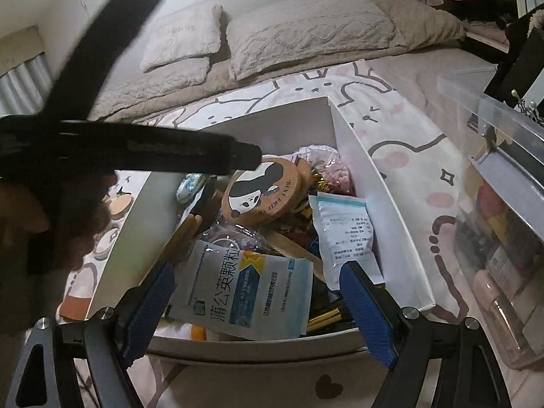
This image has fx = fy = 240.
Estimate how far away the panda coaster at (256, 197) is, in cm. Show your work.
Actual size ~ 9.4 cm
Opposite edges: (222, 211), (299, 174)
Size in the image = sqrt((299 - 222)**2 + (211 - 174)**2) = 85 px
Depth = focal length * actual size / size in the image = 240 * 9.4 / 85 = 26.5 cm
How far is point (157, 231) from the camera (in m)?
0.293
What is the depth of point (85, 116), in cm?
8.0
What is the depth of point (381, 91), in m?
0.495
